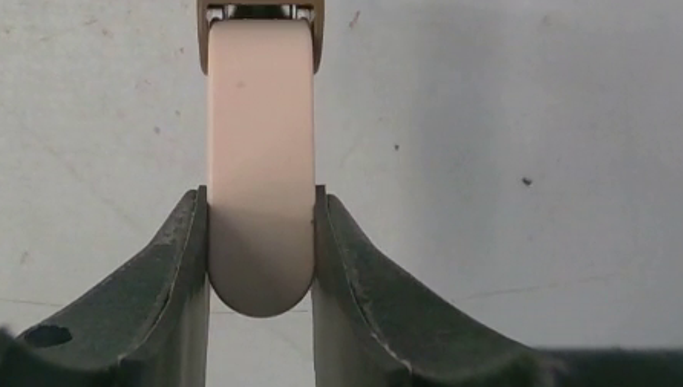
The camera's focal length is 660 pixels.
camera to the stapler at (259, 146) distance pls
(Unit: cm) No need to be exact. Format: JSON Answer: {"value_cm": 13}
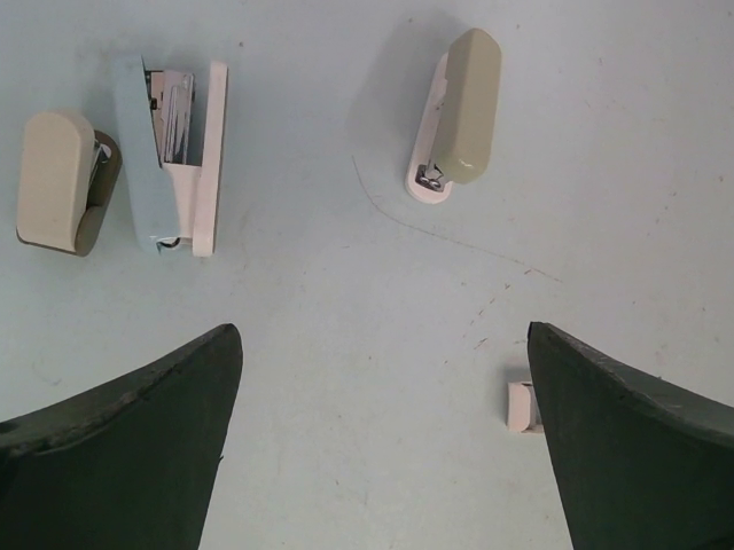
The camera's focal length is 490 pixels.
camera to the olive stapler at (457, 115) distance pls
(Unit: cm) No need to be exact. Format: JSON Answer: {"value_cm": 27}
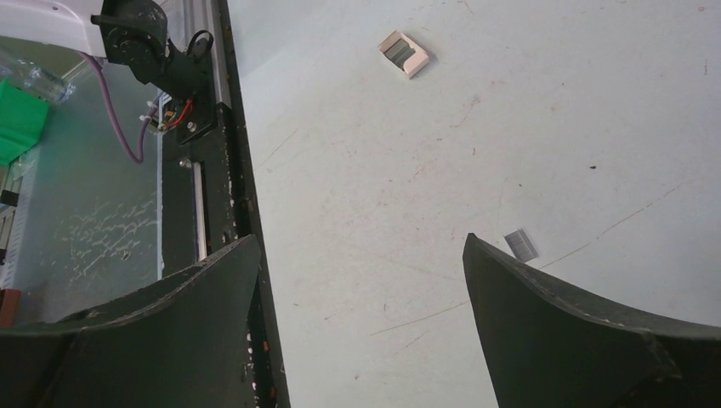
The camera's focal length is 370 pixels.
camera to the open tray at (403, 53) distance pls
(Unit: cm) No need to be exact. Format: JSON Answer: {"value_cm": 42}
